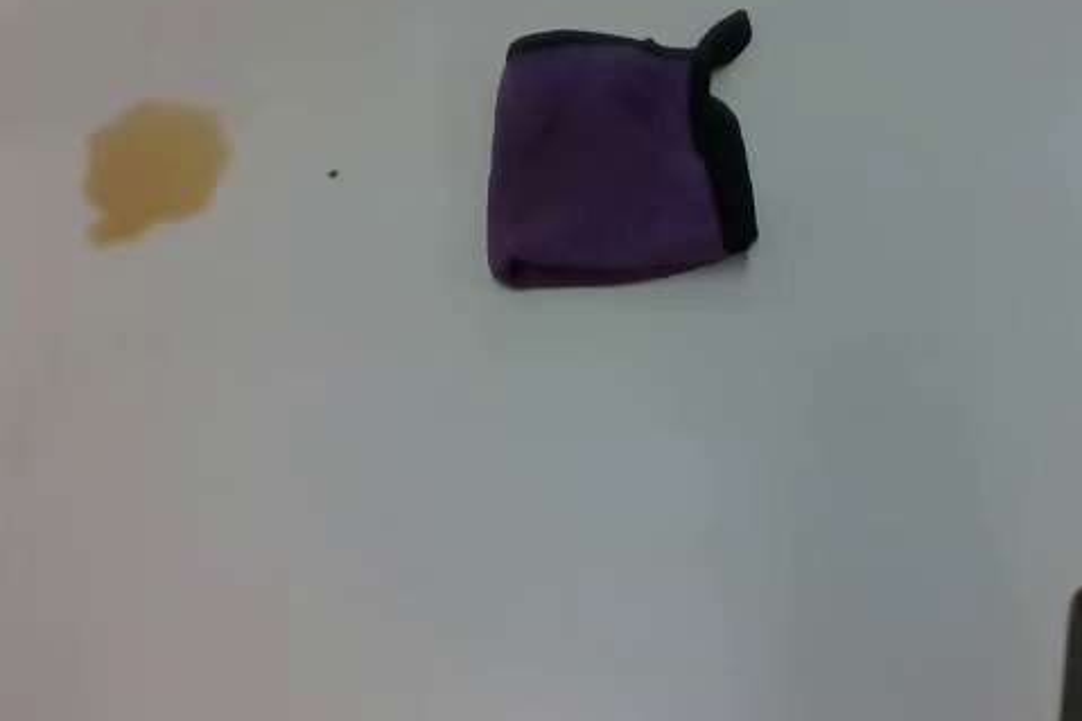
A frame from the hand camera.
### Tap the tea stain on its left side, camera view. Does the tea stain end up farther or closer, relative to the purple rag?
closer

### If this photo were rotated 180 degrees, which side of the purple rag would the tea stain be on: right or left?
right

